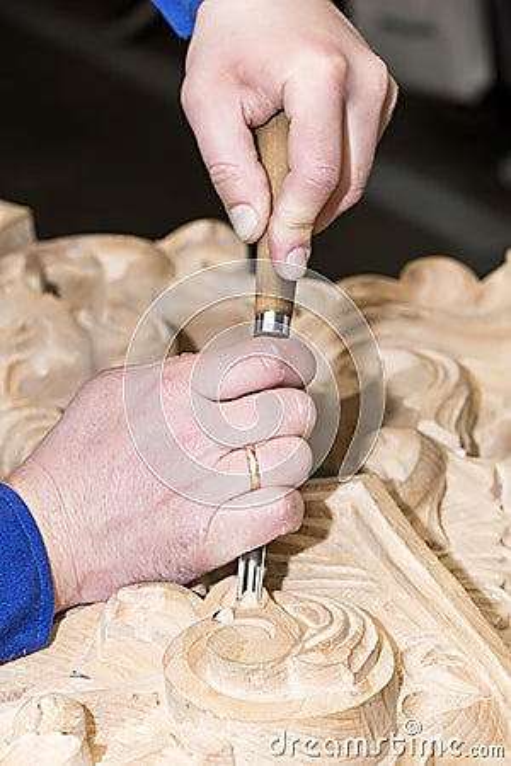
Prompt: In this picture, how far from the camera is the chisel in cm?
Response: around 88.1 cm

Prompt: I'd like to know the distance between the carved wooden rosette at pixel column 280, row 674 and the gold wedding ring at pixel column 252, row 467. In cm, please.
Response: around 10.2 cm

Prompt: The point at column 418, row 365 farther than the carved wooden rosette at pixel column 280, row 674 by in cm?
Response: around 24.6 cm

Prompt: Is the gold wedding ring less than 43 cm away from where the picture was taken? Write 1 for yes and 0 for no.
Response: 0

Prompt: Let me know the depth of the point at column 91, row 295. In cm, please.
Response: around 112.3 cm

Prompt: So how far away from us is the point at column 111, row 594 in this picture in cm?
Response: around 87.9 cm

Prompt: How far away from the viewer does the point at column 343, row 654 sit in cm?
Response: around 80.3 cm

